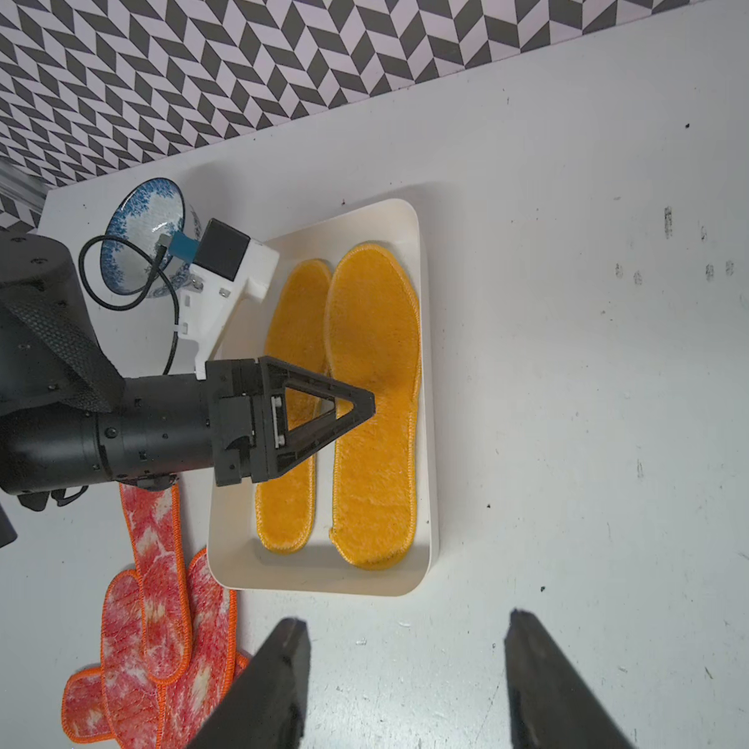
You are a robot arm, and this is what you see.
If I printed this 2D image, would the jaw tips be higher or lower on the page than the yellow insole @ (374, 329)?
The jaw tips are lower in the 2D image.

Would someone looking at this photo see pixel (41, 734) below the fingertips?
Yes.

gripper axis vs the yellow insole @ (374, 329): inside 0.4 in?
no

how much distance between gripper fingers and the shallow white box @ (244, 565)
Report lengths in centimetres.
The shallow white box @ (244, 565) lies roughly 27.1 cm from the fingertips.

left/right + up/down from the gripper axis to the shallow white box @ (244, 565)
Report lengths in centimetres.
The in-plane displacement from the gripper axis to the shallow white box @ (244, 565) amounts to 10.5 cm to the left and 17.8 cm down.

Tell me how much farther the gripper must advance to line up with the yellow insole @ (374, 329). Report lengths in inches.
Counting only the direction the gripper points, the yellow insole @ (374, 329) is ahead of the jaw tips by 10.2 in.

